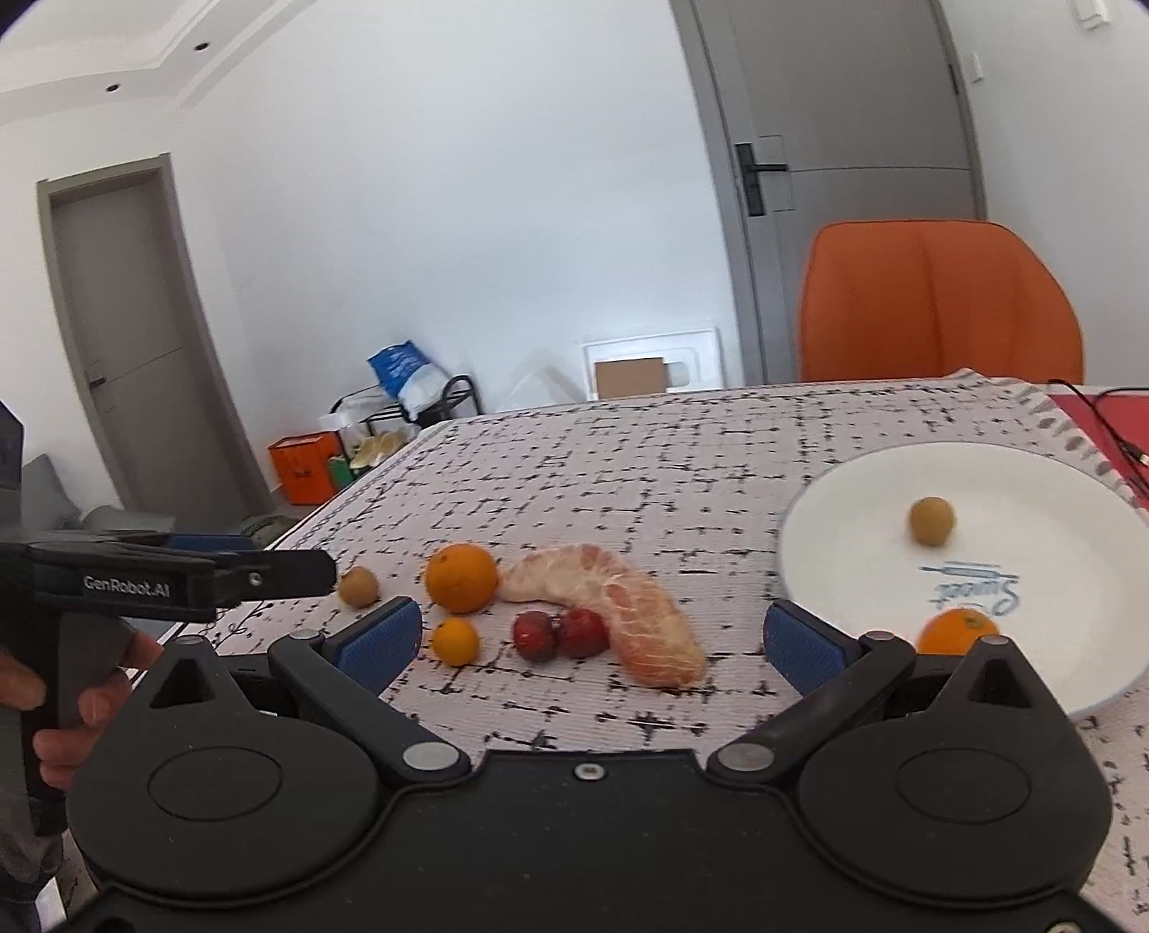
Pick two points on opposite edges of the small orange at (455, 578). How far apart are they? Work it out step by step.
Real size: about 4.2 cm
Endpoints: (424, 578), (498, 578)
Size in pixels = 498 - 424 = 74 px
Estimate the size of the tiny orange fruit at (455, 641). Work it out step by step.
Real size: about 2.4 cm
Endpoints: (440, 624), (472, 660)
Size in pixels = sqrt((472 - 440)^2 + (660 - 624)^2) = 48 px
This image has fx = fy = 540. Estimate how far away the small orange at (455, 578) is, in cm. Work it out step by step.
Distance from the camera = focal length * real size / size in pixels = 540 * 4.2 / 74 = 30.6 cm
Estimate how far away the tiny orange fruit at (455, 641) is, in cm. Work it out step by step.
Distance from the camera = focal length * real size / size in pixels = 540 * 2.4 / 48 = 27.0 cm
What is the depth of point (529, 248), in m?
1.730
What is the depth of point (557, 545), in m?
0.335
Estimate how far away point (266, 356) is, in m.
2.287
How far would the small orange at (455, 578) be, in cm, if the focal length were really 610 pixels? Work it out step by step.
Distance from the camera = focal length * real size / size in pixels = 610 * 4.2 / 74 = 34.6 cm
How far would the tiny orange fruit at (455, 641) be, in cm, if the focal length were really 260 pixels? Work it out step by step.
Distance from the camera = focal length * real size / size in pixels = 260 * 2.4 / 48 = 13.0 cm
